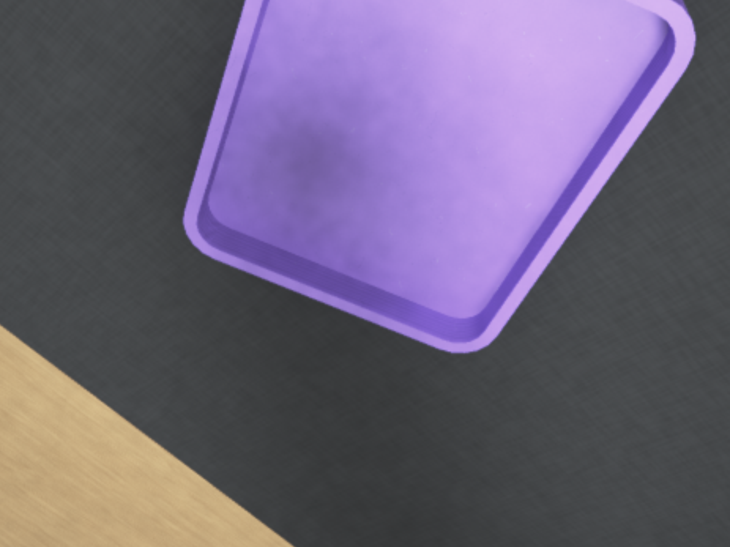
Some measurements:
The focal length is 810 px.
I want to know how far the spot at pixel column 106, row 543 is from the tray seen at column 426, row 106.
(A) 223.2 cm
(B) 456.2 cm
(A) 223.2 cm
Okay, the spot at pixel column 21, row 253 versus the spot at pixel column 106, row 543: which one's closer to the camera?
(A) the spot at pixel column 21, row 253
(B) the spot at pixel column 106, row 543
(A) the spot at pixel column 21, row 253
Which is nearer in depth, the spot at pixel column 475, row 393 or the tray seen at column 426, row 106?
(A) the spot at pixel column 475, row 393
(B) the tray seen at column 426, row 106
(B) the tray seen at column 426, row 106
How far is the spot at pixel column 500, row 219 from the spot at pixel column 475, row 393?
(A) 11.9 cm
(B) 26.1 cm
(A) 11.9 cm
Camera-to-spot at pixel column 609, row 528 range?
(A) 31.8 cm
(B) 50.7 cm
(B) 50.7 cm
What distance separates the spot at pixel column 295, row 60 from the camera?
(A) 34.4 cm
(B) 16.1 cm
(A) 34.4 cm
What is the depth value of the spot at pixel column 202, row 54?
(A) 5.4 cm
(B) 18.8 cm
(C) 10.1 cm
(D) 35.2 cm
(D) 35.2 cm
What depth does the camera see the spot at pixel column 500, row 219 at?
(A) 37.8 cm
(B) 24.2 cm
(A) 37.8 cm
